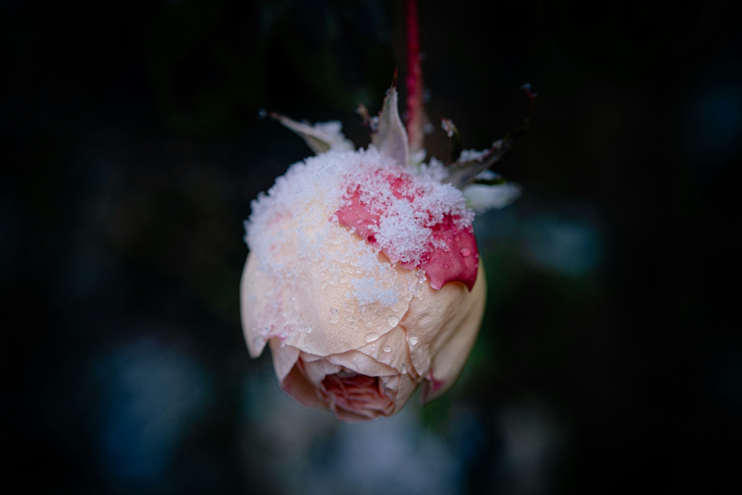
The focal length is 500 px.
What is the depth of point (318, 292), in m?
0.096
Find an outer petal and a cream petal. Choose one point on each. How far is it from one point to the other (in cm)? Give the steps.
Outer petal: pixel (443, 320), depth ≈ 10.2 cm
Cream petal: pixel (320, 301), depth ≈ 9.5 cm
Difference in the image plane ≈ 2.5 cm
Depth difference = 10.2 - 9.5 = 0.7 cm
Total distance = sqrt(difference in the image plane^2 + depth difference^2) = sqrt(2.5^2 + 0.7^2) = 2.6 cm
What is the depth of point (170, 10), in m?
0.158
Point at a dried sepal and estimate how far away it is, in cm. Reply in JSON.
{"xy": [492, 154], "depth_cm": 10.7}
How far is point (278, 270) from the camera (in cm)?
10.4
